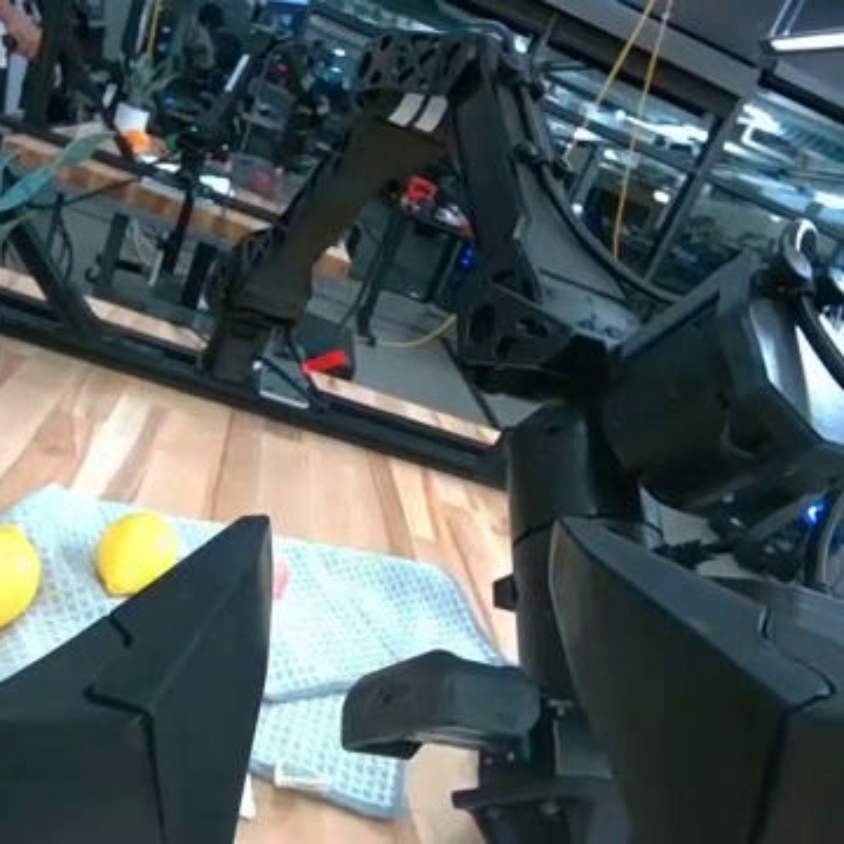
fingertips to the cloth located at (371, 610) along approach axis: 34 cm.
end effector line-up move for the cloth located at (371, 610): Left: 0 cm and down: 25 cm.
